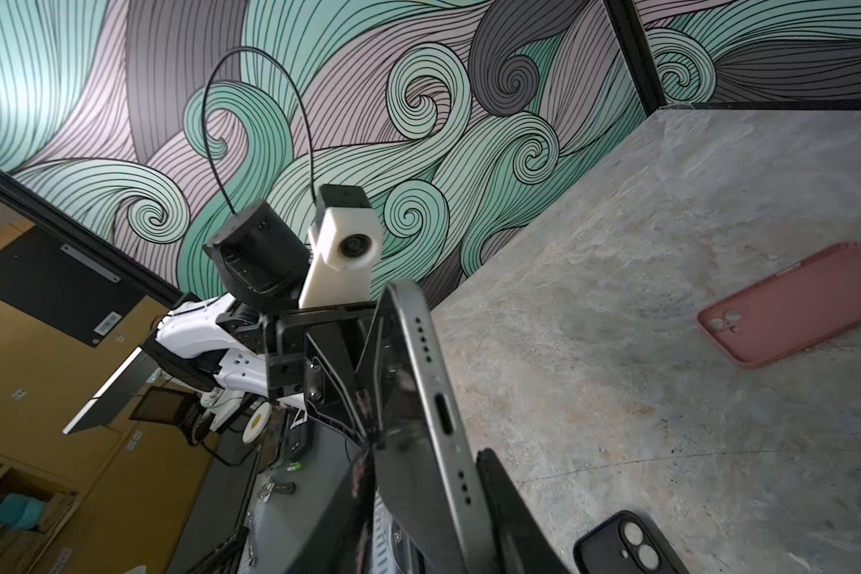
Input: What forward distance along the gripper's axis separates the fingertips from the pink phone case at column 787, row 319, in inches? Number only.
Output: 8.1
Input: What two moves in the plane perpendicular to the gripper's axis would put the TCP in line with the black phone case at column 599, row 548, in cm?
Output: right by 17.1, down by 26.5
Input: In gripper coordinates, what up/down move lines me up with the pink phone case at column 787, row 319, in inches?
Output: down by 3.4
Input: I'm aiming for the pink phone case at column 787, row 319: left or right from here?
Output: right
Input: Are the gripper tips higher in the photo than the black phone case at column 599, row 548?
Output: yes
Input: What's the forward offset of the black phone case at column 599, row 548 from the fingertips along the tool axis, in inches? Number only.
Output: 4.1
